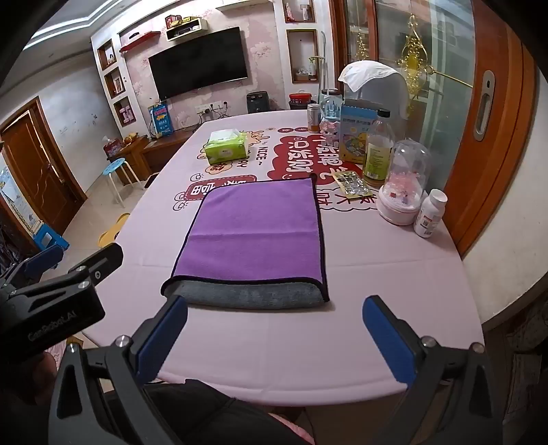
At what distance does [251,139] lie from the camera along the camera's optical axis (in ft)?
2.505

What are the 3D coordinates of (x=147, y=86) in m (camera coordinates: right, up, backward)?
(-1.578, 1.839, -1.721)

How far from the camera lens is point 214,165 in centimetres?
65.7

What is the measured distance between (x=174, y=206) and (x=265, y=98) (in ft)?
6.002

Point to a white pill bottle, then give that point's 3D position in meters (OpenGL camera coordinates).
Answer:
(430, 214), at (0.308, 0.041, -0.332)

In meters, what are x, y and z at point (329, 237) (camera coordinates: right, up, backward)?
(0.108, -0.004, -0.410)

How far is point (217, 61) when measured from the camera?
1.587 metres

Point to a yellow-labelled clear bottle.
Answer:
(377, 147)

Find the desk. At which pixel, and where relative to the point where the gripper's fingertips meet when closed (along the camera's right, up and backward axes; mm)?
(274, 359), offset (-2, -148, -142)

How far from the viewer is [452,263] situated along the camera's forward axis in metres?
0.326

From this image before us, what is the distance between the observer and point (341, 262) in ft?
1.211

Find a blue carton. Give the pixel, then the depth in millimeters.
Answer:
[355,134], 510 millimeters

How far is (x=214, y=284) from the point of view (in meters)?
0.350

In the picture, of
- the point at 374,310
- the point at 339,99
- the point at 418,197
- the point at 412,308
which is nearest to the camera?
the point at 374,310

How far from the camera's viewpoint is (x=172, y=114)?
210.5 centimetres

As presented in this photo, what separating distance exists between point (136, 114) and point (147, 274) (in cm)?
273.9

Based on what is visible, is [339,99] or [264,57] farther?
[264,57]

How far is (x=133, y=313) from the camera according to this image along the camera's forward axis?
0.335m

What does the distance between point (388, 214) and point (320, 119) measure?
51.0cm

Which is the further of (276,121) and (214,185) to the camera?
(276,121)

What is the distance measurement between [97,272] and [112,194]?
3.045 metres
